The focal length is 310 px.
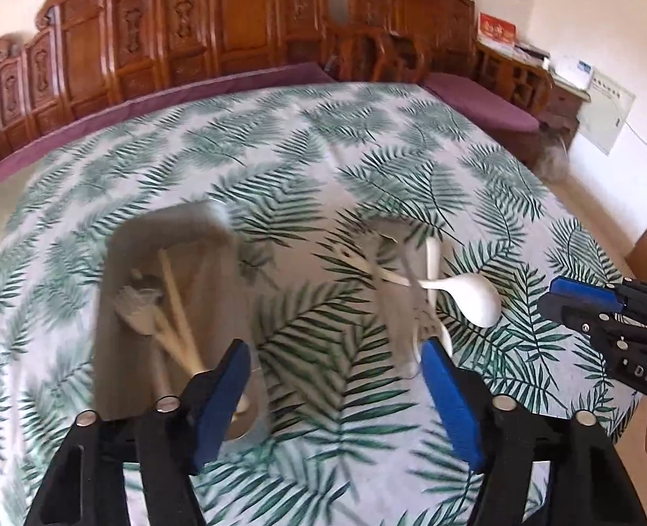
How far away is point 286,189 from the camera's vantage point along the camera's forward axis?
14.19 inches

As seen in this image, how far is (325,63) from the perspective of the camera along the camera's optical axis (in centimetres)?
106.9

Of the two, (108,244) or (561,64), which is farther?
(561,64)

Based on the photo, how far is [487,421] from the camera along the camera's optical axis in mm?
67

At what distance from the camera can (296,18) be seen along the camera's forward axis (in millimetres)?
959

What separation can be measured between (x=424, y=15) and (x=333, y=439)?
163.0 cm

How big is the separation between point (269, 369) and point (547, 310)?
204mm

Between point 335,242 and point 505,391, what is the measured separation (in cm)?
21.6

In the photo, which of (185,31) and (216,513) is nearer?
(216,513)

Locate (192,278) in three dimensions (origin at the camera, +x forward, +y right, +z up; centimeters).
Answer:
(27.1, -12.5, -1.4)

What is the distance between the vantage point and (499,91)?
1.106m

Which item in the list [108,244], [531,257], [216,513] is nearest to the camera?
[216,513]

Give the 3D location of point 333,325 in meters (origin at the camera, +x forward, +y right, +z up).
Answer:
(0.249, 0.008, -0.052)

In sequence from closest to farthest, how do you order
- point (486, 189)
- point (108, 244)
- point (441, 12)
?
1. point (108, 244)
2. point (486, 189)
3. point (441, 12)

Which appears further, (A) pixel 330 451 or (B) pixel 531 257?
(B) pixel 531 257

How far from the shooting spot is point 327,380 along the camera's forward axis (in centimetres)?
21.9

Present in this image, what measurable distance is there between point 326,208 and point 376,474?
271 millimetres

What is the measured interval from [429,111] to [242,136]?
0.389 metres

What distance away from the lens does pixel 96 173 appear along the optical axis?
395mm

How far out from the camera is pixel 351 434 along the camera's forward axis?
19.2 centimetres

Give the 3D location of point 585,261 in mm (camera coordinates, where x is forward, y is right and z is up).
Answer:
(312, 367, 3)

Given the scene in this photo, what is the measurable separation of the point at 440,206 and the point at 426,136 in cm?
19.8

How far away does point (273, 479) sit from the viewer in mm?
169
